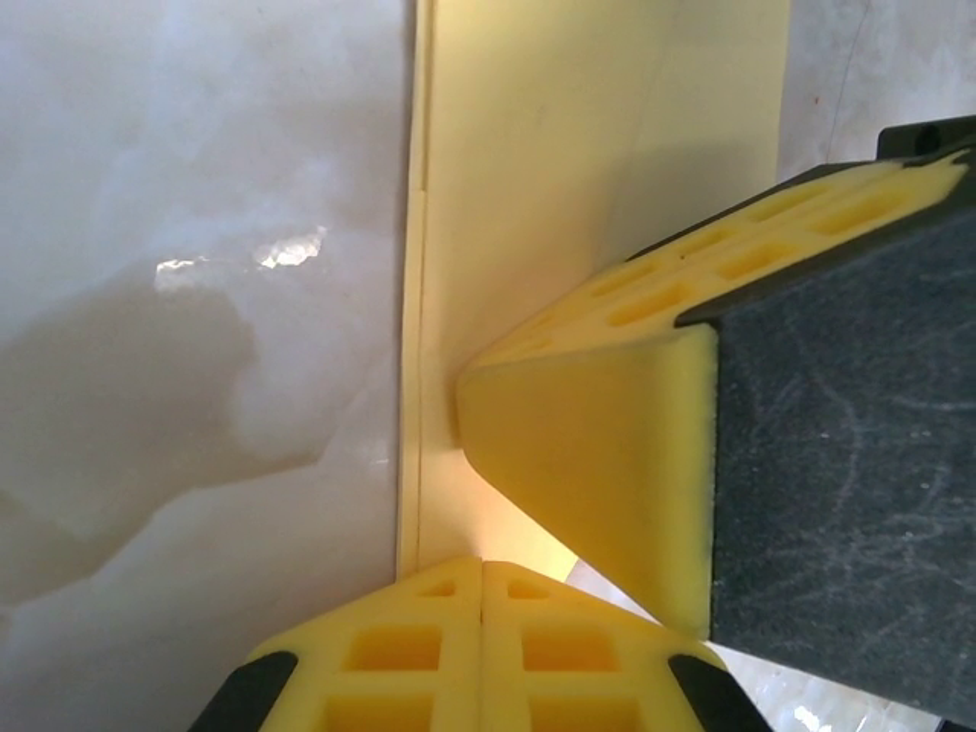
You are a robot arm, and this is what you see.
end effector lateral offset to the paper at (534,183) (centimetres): right 0.8
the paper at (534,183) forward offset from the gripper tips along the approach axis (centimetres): 2.7
